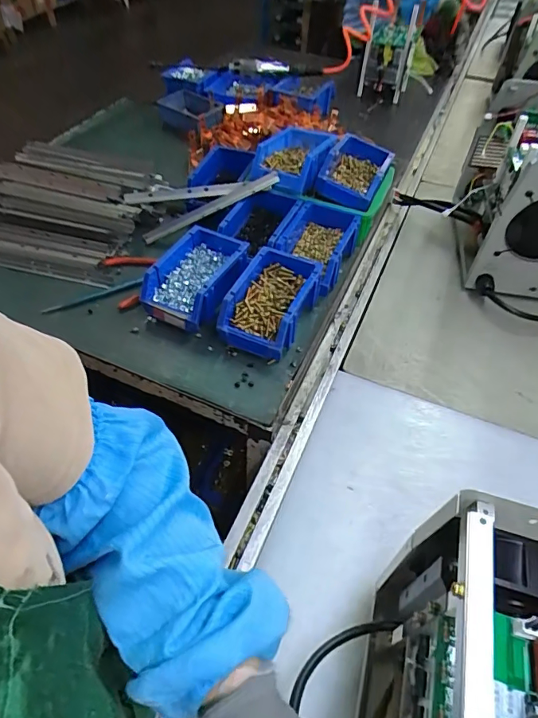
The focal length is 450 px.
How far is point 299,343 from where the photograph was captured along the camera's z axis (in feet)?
2.181

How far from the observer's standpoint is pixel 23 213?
2.717ft

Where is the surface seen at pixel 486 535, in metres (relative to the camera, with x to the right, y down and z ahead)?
(0.138, 0.112, 0.285)

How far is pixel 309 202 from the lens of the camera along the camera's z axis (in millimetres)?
782

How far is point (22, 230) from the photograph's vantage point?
803mm

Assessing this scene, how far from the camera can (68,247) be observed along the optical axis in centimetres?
77.2

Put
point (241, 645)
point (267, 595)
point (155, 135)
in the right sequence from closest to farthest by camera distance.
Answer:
1. point (241, 645)
2. point (267, 595)
3. point (155, 135)

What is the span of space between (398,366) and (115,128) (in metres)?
1.028

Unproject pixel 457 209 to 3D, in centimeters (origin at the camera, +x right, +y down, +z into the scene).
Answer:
(33.5, -26.6, 80.2)

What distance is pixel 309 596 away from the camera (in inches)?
18.78

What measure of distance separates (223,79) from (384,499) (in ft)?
3.937

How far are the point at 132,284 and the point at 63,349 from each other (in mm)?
440

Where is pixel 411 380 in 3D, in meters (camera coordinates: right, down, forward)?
(0.206, 0.031, 0.653)

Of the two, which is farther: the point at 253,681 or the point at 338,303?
the point at 338,303

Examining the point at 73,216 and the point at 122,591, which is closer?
the point at 122,591

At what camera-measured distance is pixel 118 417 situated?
321 millimetres

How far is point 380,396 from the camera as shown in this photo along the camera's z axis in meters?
0.636

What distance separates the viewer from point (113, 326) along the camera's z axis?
2.257 feet

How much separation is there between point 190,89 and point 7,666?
125.5 cm

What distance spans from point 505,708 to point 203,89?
1238 mm

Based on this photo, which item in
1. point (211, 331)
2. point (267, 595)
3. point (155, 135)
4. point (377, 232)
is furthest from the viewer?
point (155, 135)

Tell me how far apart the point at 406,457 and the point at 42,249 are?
2.198 ft

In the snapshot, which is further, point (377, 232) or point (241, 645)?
point (377, 232)
